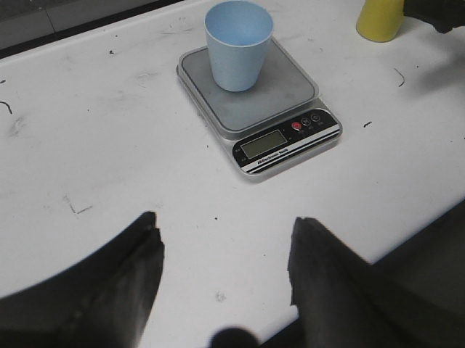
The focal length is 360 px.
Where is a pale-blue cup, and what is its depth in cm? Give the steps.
Position in the image: (237, 25)
Edge pixels: (208, 49), (268, 42)
Span in pixels = √((268 - 208)² + (49 - 42)²) = 60 px
Physical span ≈ 6.6 cm
Distance from the camera = focal length · physical span / span in pixels = 360 · 6.6 / 60 = 39.6 cm
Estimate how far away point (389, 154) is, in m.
0.451
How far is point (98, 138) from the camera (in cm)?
44.3
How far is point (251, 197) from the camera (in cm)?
40.9
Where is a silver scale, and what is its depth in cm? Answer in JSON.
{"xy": [272, 126], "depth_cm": 44.0}
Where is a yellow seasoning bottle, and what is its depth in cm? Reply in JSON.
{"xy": [380, 21], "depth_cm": 52.9}
